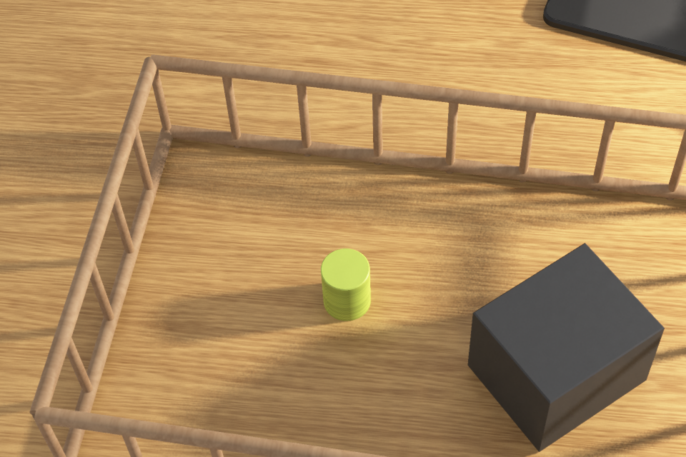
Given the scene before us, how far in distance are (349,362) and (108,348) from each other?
147mm

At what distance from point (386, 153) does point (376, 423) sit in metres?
0.191

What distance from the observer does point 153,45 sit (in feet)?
3.145

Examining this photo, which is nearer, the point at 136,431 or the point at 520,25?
the point at 136,431

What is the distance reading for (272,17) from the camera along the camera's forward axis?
3.180 feet

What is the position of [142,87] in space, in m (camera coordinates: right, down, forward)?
(-0.124, -0.087, 0.831)

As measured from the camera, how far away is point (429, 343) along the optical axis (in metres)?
0.820

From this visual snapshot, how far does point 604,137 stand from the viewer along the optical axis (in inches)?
32.66

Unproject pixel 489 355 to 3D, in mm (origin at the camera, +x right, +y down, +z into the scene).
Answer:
(84, 73, 767)

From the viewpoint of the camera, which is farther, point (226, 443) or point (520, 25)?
point (520, 25)

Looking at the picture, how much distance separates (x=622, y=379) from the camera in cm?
77.1

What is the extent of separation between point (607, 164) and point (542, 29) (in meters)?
0.124

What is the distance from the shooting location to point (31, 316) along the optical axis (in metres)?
0.839

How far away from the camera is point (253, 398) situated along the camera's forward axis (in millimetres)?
803

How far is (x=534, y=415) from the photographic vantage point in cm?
75.4

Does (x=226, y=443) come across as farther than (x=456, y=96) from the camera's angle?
No

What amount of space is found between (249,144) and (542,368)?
0.890 feet
